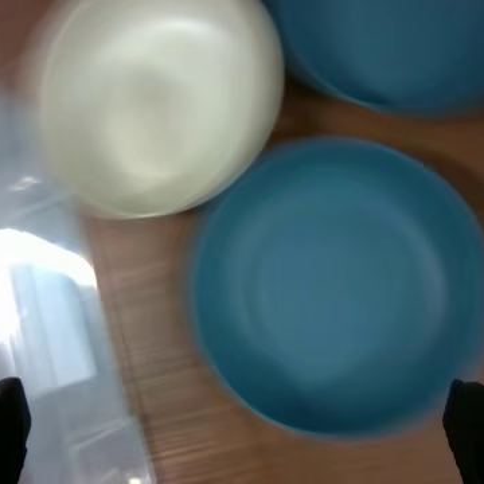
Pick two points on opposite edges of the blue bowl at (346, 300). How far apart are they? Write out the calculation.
Physical span ≈ 21.0 cm
Opposite edges: (230, 389), (453, 189)
Span in pixels = √((453 - 230)² + (389 - 189)²) = 300 px
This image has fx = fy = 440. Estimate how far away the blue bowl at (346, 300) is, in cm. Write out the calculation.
Distance from the camera = focal length · physical span / span in pixels = 440 · 21.0 / 300 = 30.8 cm
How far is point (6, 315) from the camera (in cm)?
40.5
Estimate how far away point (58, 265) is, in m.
0.396
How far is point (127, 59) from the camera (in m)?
0.384
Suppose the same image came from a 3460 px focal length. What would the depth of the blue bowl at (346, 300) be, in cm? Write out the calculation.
Distance from the camera = focal length · physical span / span in pixels = 3460 · 21.0 / 300 = 242.2 cm
